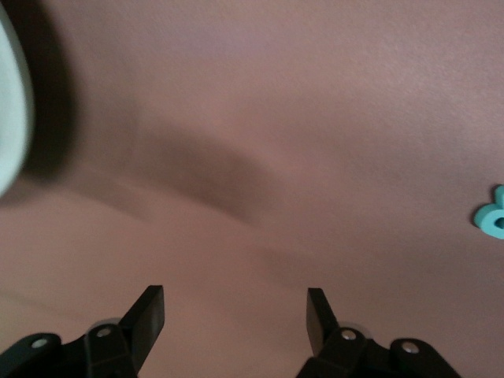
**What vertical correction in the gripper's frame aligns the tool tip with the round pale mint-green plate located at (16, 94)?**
0.114 m up

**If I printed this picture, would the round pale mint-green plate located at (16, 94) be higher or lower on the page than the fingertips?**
higher

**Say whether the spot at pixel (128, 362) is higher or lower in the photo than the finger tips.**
lower

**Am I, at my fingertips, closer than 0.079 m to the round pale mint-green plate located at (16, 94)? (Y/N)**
N

